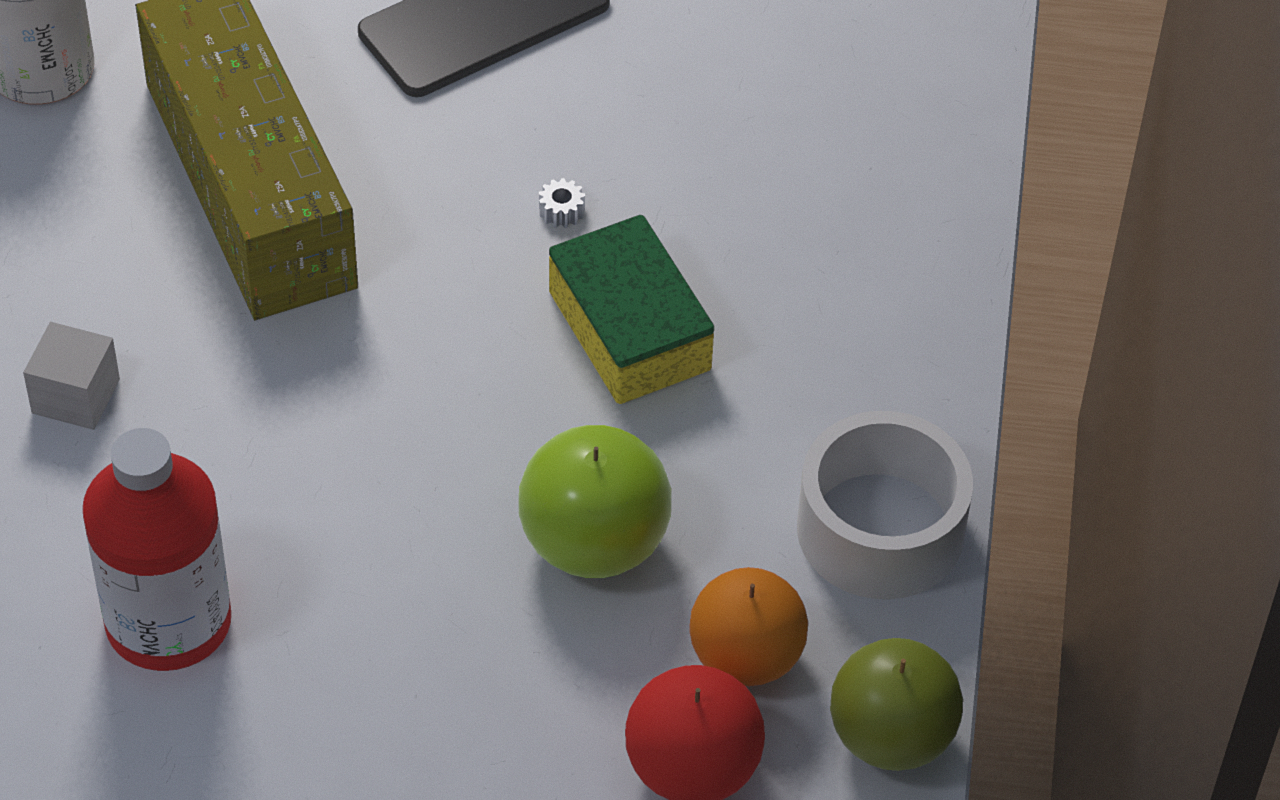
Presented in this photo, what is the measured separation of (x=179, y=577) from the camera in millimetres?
1709

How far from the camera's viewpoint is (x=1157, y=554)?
6.345 feet

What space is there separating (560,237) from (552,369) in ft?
0.33

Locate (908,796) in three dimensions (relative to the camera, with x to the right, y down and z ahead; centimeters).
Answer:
(14.1, 20.8, 173.6)

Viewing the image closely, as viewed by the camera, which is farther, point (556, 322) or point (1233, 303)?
point (556, 322)

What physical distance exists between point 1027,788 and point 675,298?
0.80 meters

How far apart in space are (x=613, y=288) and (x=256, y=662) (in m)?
0.30

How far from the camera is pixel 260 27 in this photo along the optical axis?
1.96 meters

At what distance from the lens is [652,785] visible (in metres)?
1.70

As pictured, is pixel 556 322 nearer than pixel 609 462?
No

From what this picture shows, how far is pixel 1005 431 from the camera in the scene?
108.41 inches

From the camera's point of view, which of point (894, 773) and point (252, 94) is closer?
point (894, 773)

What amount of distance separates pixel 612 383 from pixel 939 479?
19.5 cm

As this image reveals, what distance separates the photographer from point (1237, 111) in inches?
70.55

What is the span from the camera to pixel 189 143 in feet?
6.36

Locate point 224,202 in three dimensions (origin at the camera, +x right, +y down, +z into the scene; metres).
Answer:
(-0.237, -0.113, 1.886)

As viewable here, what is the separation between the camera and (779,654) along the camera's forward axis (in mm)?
1739

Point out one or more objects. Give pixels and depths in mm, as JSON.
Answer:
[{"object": "bottle", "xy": [157, 554], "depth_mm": 1689}, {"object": "box", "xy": [249, 152], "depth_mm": 1900}]
